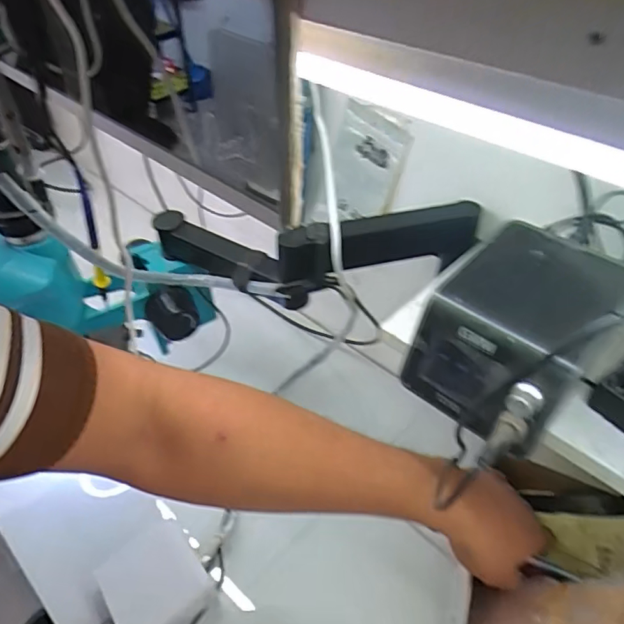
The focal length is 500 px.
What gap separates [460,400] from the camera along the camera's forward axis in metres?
0.307

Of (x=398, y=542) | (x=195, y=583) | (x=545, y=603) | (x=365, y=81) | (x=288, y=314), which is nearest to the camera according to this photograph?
(x=365, y=81)

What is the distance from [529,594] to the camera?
0.414 meters

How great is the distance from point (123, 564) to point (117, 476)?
0.214 meters

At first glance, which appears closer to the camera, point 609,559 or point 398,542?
point 609,559

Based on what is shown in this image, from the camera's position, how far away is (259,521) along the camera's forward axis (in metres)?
0.537

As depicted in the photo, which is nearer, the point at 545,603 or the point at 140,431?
the point at 140,431

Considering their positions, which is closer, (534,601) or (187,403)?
(187,403)

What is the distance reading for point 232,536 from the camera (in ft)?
1.723

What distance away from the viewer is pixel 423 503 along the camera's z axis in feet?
1.164

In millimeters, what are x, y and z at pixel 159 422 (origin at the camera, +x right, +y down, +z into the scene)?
(-95, 68, 310)

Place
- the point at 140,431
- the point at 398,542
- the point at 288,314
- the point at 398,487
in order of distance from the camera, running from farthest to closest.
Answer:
the point at 288,314
the point at 398,542
the point at 398,487
the point at 140,431

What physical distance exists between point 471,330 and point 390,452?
0.134m

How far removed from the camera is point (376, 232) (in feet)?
1.446

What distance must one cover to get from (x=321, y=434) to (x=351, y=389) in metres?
0.395

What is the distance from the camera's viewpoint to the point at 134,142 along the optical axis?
0.869 feet

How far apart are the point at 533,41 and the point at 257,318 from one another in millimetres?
670

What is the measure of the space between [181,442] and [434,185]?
381 mm

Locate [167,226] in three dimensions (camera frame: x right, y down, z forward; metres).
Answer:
(-0.147, -0.087, 0.509)

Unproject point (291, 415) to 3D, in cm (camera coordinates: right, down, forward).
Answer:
(-1.4, 7.1, 34.6)

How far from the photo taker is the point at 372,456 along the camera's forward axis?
0.359m

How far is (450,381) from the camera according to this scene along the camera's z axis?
1.010 feet

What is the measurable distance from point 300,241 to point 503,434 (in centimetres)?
23.3
